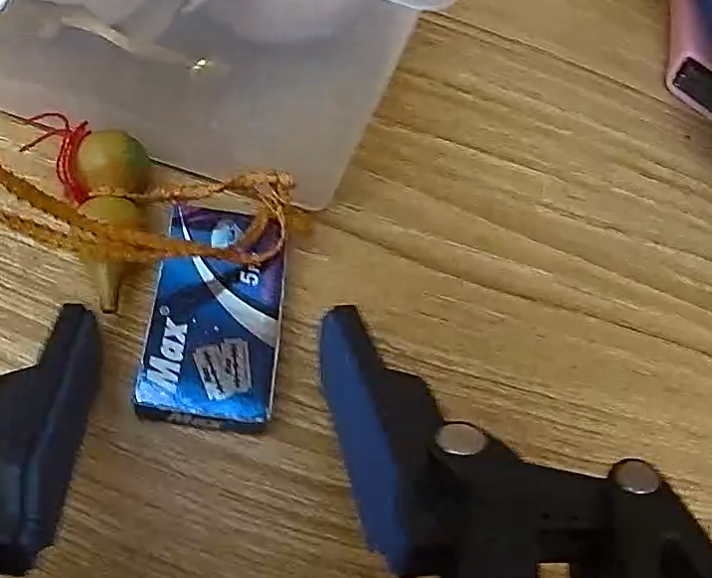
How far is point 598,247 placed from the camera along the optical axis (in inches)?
6.64

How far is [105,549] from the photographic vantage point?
106 mm

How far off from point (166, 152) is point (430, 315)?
7.4cm

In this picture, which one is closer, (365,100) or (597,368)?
(365,100)

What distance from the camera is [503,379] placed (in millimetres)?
144

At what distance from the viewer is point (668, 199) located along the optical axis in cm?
18.6

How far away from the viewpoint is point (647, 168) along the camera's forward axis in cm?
18.9

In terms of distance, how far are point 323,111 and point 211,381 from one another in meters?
0.058

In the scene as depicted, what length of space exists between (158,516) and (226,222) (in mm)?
65

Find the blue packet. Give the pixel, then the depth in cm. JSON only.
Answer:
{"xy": [213, 322], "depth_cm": 12.5}

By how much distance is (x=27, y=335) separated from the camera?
0.388ft

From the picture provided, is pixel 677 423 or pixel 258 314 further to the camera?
pixel 677 423

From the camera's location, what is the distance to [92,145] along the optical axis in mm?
123

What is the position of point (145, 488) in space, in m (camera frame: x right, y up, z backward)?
(-0.039, -0.041, -0.113)

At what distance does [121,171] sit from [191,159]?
0.020 meters

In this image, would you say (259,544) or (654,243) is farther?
(654,243)

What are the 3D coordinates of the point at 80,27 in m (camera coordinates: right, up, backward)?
(-0.053, 0.050, -0.103)

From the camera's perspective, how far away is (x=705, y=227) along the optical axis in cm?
18.5
